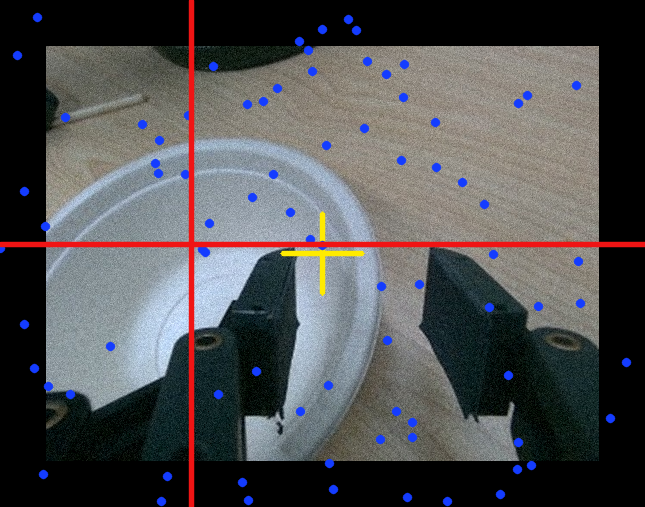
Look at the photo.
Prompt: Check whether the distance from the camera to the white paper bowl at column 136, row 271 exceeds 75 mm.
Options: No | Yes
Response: Yes

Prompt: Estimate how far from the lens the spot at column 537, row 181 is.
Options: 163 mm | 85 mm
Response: 163 mm

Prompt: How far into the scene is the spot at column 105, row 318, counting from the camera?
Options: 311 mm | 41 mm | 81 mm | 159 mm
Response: 159 mm

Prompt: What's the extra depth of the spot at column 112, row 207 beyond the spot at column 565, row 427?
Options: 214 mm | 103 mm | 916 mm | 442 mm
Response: 103 mm

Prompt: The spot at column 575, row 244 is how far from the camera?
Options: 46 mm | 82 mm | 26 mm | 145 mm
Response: 145 mm

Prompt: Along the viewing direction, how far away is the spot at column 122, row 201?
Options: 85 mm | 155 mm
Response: 155 mm

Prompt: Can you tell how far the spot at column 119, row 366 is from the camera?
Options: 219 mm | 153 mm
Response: 153 mm

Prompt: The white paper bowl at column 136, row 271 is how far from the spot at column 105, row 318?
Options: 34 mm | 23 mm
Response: 23 mm

